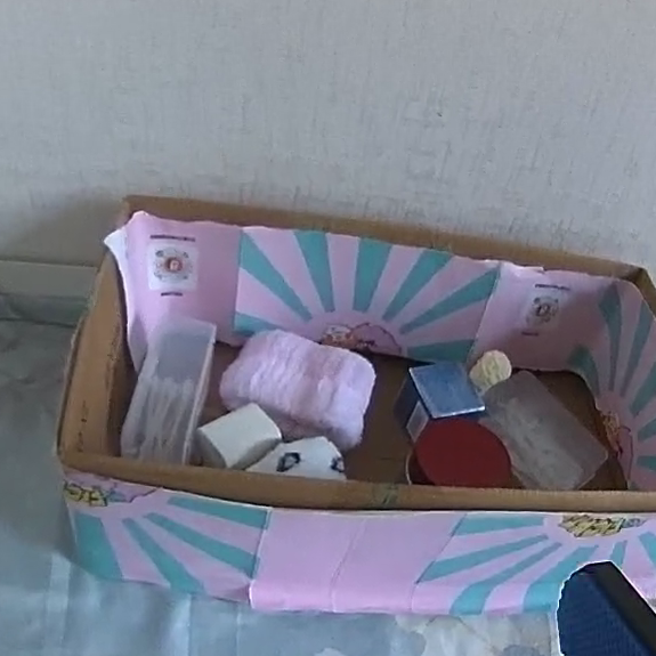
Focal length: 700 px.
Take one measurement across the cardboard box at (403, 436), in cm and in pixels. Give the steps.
Actual size ≈ 20.9 cm
Endpoints: (385, 611), (425, 230)
Size in pixels = √((425 - 385)² + (611 - 230)²) = 383 px
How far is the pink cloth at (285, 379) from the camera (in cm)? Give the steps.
Actual size ≈ 8.1 cm
Endpoints: (232, 363), (368, 406)
Size in pixels = √((368 - 232)² + (406 - 363)²) = 143 px
Depth = focal length × actual size / size in pixels = 700 × 8.1 / 143 = 39.7 cm
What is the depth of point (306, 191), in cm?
37.2
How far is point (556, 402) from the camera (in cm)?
43.3
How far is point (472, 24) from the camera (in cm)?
29.4
